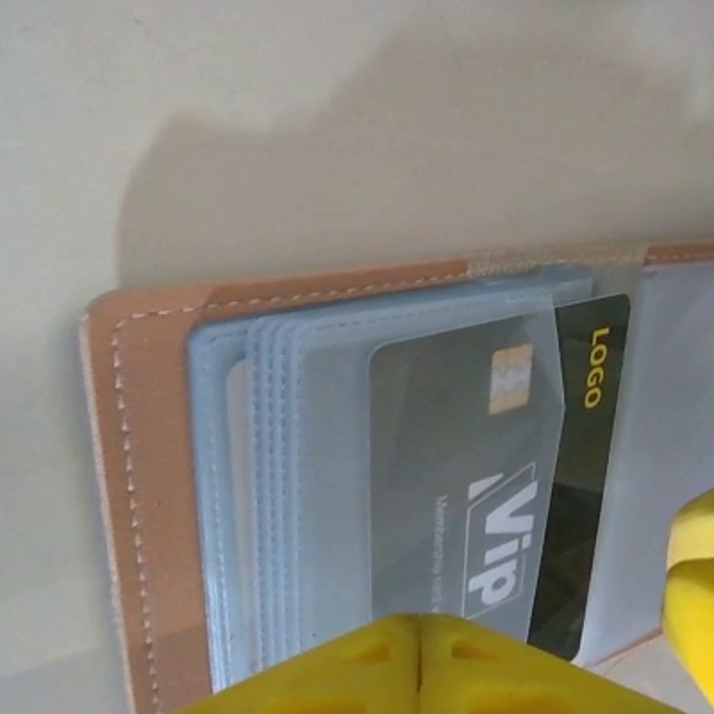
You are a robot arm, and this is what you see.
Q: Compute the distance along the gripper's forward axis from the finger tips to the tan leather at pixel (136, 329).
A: 1.5 centimeters.
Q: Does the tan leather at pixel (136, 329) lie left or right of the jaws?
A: Left.
